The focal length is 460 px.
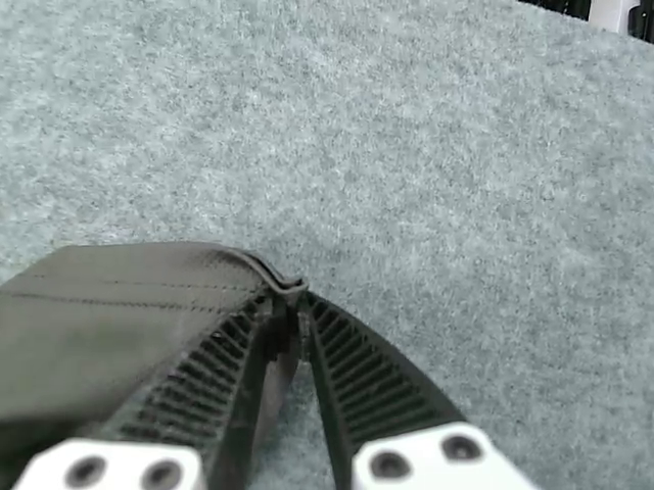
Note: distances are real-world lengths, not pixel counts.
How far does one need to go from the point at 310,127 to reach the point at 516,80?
89mm

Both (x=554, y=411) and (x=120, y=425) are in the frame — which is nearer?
(x=120, y=425)

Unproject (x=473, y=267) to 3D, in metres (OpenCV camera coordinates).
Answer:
(0.059, 0.010, 0.179)

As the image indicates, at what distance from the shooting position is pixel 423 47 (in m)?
0.202

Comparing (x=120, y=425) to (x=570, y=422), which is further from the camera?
(x=570, y=422)

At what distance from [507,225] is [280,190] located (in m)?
0.091

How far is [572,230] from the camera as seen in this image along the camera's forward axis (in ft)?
0.595

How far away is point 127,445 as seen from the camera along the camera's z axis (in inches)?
3.06

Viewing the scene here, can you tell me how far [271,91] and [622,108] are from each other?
147 mm

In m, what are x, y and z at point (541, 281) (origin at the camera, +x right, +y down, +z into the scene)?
(0.083, 0.015, 0.177)

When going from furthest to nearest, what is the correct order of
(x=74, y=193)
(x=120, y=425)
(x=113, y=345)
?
(x=74, y=193) → (x=113, y=345) → (x=120, y=425)

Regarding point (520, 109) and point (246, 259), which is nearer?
point (246, 259)

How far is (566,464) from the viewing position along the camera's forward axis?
0.161 m

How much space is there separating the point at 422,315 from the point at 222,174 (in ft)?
0.322

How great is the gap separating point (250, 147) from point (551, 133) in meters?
0.124

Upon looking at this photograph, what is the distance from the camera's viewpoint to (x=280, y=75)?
0.201 metres

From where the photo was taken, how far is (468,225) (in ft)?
0.601

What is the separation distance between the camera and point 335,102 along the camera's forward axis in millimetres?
198

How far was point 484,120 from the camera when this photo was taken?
193mm

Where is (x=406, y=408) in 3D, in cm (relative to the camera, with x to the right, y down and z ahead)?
(1.6, 3.2, 8.9)

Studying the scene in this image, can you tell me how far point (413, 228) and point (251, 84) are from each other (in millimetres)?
92

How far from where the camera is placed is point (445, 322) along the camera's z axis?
0.573 ft

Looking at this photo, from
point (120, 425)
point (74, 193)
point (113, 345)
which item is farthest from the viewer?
point (74, 193)
